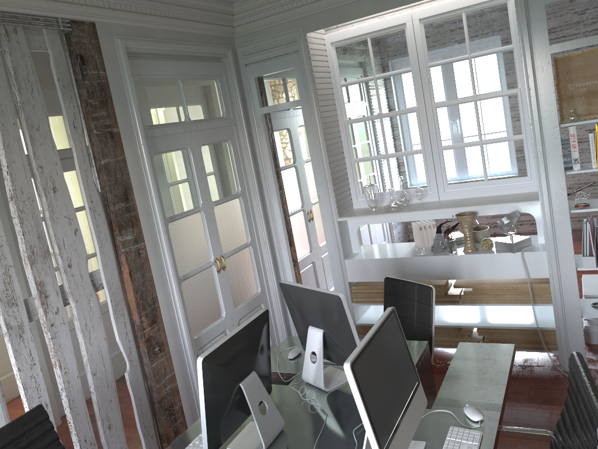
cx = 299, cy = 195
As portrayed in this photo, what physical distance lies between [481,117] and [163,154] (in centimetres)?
231

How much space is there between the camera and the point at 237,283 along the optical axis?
407 cm

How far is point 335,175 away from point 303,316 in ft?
5.91

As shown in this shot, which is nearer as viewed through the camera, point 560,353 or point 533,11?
point 533,11

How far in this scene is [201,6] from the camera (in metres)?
3.73

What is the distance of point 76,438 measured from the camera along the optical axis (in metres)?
2.69

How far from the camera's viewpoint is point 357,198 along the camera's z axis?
173 inches

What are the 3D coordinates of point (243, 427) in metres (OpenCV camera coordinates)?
(-0.24, 1.02, 2.27)

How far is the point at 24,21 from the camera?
8.56 ft

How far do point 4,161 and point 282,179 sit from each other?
8.73 feet

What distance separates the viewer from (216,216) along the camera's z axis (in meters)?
3.91

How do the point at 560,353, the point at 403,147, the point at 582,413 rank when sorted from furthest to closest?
the point at 403,147 > the point at 560,353 > the point at 582,413

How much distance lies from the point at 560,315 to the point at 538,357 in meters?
0.50

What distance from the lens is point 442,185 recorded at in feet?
13.2

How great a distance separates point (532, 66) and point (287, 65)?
1.78 metres

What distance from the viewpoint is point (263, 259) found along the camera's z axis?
436 cm

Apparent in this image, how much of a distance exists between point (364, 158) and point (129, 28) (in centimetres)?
206

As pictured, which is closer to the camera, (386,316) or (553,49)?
(386,316)

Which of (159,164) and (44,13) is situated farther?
(159,164)

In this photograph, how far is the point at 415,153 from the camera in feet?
13.4

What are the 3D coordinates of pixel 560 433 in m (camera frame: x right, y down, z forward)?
(0.94, 0.85, 1.85)

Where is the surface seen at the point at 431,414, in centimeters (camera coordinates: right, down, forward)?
(54, 89, 211)

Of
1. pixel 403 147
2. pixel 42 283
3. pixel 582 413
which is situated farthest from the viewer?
pixel 403 147
